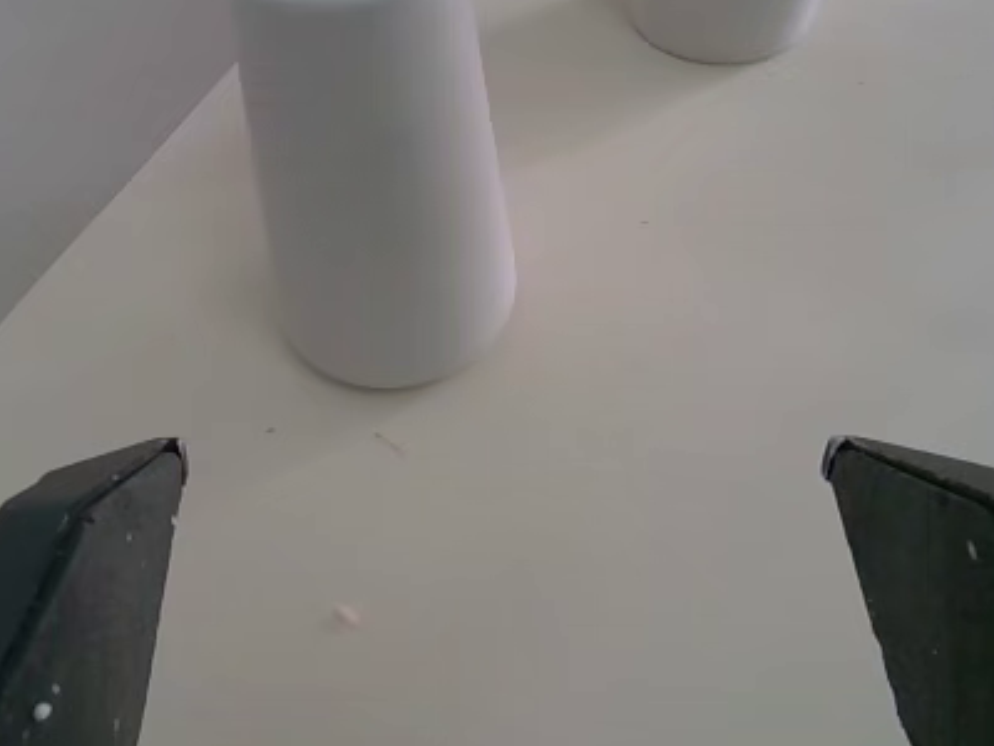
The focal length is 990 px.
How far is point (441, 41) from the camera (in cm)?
23.3
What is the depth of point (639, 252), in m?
0.344
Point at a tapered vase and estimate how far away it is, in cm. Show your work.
Position in the image: (373, 177)
Edge pixels: (251, 152), (489, 113)
Apparent span = sqrt((489 - 251)^2 + (152 - 113)^2) = 241 px
Physical span ≈ 6.5 cm
Depth = focal length * physical span / apparent span = 990 * 6.5 / 241 = 26.7 cm
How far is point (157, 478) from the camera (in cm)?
9.2
